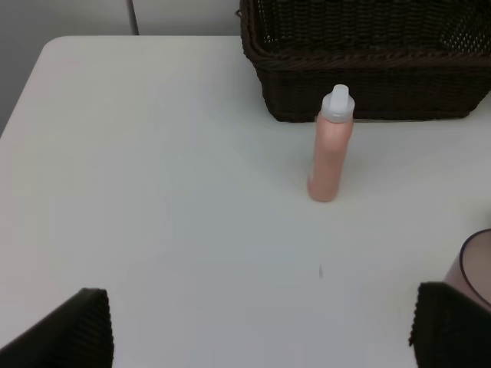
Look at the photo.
Treating the picture as a map oriented with south at the top, which is further south: the pink bottle at (334, 118) or the mauve cup? the pink bottle
If the camera were pointing due south, would the pink bottle at (334, 118) be east or west of the mauve cup? east
If the image is cropped to the columns between its right edge and the mauve cup's center, is the pink bottle at (334, 118)'s center inside the crop? no
